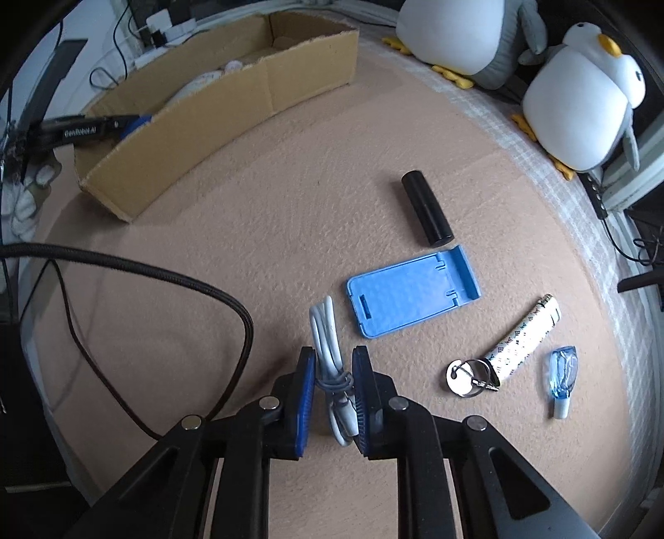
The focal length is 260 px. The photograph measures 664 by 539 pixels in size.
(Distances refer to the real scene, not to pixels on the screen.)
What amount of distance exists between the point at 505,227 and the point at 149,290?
0.264m

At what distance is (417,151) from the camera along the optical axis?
174 mm

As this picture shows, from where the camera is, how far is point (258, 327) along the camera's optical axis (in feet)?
0.458

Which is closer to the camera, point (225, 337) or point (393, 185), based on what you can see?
point (225, 337)

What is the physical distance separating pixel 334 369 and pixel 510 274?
141 millimetres

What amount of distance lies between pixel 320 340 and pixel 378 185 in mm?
112

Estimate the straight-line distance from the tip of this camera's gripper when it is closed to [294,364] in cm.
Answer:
2.4

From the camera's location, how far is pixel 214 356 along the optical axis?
13.5 cm

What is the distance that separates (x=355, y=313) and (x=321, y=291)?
0.075 feet

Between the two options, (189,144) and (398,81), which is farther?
(398,81)

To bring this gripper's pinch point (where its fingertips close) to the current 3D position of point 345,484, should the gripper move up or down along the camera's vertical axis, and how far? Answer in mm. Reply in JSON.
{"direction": "down", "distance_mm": 79}

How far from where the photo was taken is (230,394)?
129mm

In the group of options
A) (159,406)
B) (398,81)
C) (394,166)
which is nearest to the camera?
(159,406)

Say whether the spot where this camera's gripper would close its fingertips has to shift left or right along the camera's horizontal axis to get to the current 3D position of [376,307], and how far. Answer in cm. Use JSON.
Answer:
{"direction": "right", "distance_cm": 2.3}

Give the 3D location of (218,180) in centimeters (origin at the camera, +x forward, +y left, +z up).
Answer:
(16.4, 8.5, 8.0)

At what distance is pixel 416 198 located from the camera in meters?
0.151

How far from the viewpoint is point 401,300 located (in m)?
0.140

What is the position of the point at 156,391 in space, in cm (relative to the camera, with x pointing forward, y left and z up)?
(12.7, 11.4, -6.7)

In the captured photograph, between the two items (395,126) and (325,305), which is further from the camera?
(395,126)

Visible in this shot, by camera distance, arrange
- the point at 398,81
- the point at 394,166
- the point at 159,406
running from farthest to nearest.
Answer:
the point at 398,81
the point at 394,166
the point at 159,406

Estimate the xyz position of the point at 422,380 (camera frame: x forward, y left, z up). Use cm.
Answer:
(13.4, -5.1, -5.3)

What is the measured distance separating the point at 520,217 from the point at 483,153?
68mm

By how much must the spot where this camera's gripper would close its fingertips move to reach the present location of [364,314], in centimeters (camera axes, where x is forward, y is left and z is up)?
(0.8, -1.6, 2.2)

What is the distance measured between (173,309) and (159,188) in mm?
97

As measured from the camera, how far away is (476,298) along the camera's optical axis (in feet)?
0.461

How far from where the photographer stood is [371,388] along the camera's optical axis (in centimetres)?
8.1

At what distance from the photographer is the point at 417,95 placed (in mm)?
198
